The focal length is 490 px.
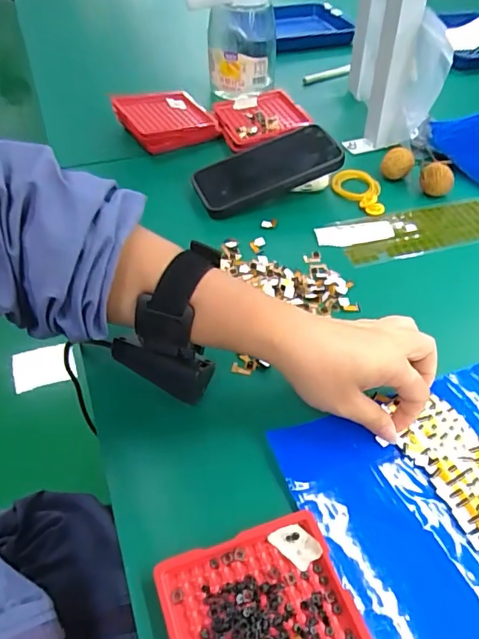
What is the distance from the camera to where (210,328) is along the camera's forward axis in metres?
0.309

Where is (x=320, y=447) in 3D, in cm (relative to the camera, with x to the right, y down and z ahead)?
(5.7, 9.1, 33.9)

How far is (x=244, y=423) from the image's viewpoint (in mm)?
352

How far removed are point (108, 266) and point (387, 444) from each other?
220mm

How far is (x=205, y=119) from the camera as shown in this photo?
24.99 inches

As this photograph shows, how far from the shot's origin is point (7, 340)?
1473 mm

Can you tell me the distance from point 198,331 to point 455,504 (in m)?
0.201

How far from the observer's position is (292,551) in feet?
0.941

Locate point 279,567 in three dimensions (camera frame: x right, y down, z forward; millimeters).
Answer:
(24, 147, 282)

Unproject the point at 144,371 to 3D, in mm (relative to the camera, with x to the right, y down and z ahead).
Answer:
(-66, 37, 348)

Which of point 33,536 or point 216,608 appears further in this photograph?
point 33,536

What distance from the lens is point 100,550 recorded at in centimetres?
36.1

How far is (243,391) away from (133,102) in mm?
450

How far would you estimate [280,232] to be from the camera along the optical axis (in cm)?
51.8

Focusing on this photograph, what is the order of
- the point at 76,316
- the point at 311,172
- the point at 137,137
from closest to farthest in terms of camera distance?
the point at 76,316 < the point at 311,172 < the point at 137,137

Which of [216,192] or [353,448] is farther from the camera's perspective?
[216,192]

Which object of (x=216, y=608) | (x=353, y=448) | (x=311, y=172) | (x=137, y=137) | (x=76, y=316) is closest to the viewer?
(x=216, y=608)

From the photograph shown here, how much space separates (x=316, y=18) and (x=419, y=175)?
1.754ft

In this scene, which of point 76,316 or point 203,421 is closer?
point 76,316

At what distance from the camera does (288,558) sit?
0.934 feet

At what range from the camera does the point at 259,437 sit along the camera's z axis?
0.344 metres

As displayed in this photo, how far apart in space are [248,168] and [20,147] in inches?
11.50

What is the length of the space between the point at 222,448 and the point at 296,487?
5.7cm
